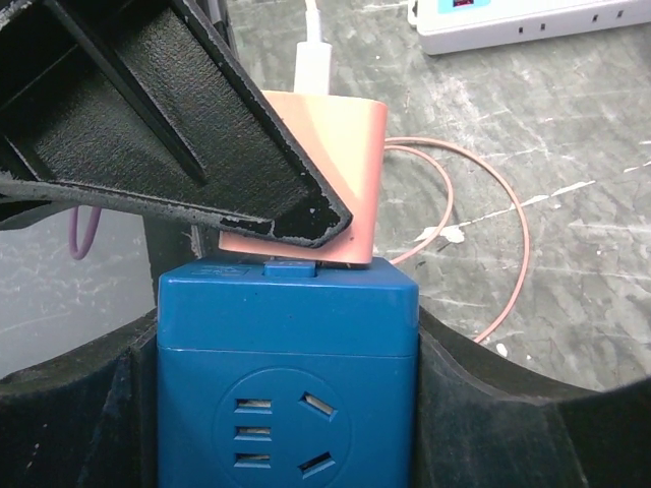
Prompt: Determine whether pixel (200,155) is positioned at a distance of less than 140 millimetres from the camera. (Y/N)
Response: Y

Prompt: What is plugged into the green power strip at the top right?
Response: The power strip is white, not green, and nothing is seen plugged into its visible part.

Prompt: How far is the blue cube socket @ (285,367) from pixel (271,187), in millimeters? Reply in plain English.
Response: Best guess: 41 millimetres.

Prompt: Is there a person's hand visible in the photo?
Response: No, there isn't.

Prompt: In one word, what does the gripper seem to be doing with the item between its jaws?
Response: Grasping

